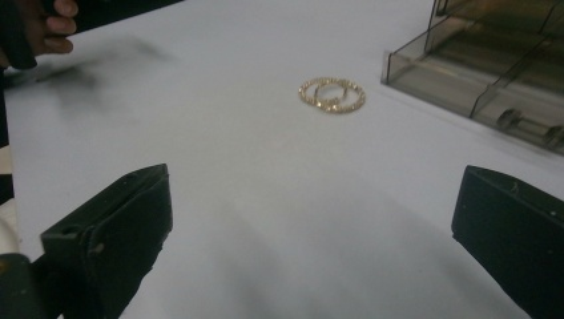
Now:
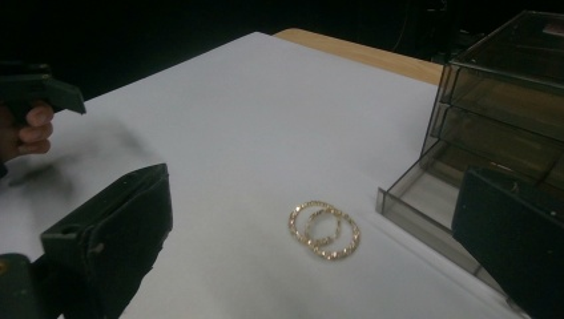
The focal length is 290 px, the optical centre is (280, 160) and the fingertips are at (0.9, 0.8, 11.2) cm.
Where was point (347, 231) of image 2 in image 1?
[353, 95]
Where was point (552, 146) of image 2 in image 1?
out of view
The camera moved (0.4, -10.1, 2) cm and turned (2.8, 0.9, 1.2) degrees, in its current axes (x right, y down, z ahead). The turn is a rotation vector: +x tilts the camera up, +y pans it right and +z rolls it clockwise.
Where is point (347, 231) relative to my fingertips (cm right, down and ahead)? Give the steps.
Same point in image 1: (353, 95)
Lens distortion: small
Corrected for the turn = (353, 95) rotated by (-2.8, -0.9, -1.2) degrees = (346, 109)
Shift in y = 109 - 231 = -122 px
Pixels from centre = 109 - 160 = -51 px
Depth = (focal length * move down - pixels from centre * move ahead) / shift = (290 * (-10.1) - (-51) * 2) / (-122) = (-2929 - (-102)) / (-122) = -2827 / (-122) = 23.2 cm
Right of the camera = (x - centre x) * depth / focal length = (347 - 280) * 23.2 / 290 = 5.4 cm
Down from the camera = (y - centre y) * depth / focal length = (231 - 160) * 23.2 / 290 = 5.7 cm
From the fingertips = (right, down, depth) - fingertips = (5.4, 5.7, 23.2) - (0.9, 0.8, 11.2) = (4.5, 4.9, 12.0) cm
If I closed now, would that point be between the fingertips? no
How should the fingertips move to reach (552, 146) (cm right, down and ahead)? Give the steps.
Same point in image 1: out of view, so can't triangulate
Depth by eye ≈ 18.2 cm
Right of the camera ≈ 17.3 cm
Down from the camera ≈ -0.9 cm
From the fingertips = (right, down, depth) - fingertips = (17.3, -0.9, 18.2) - (0.9, 0.8, 11.2) = (16.4, -1.7, 7.0) cm
If I closed now, would that point be between the fingertips? no
